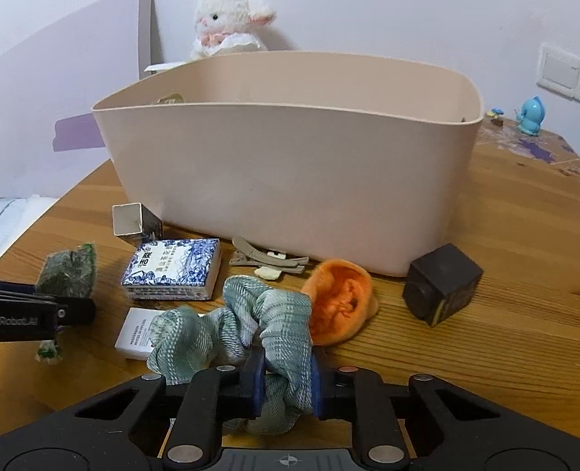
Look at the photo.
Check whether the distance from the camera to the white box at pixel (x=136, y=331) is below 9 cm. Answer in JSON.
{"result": false}
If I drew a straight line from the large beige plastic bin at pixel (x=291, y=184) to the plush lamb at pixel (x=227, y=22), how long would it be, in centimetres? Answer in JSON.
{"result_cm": 47.0}
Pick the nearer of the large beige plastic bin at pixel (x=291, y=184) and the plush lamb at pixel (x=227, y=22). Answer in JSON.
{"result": "large beige plastic bin"}
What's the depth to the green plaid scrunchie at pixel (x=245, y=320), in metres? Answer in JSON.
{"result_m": 0.142}
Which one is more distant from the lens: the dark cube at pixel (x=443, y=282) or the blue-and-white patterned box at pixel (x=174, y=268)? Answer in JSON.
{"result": "blue-and-white patterned box"}
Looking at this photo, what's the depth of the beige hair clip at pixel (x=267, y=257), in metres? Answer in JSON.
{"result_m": 0.239}
